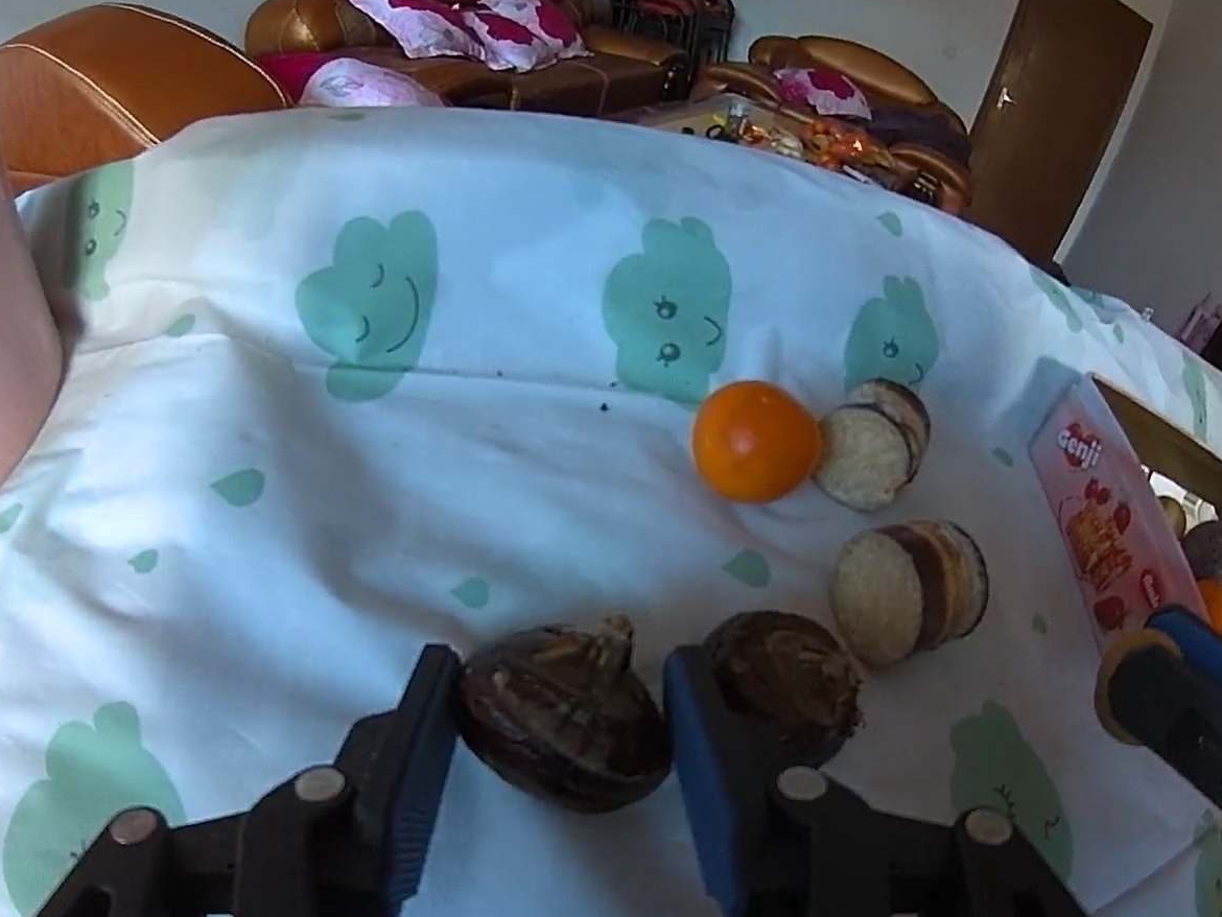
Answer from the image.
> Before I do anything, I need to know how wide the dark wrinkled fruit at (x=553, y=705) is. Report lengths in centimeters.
Approximately 3.2 centimeters.
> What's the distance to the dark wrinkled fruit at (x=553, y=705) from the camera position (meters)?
Maybe 0.102 meters.
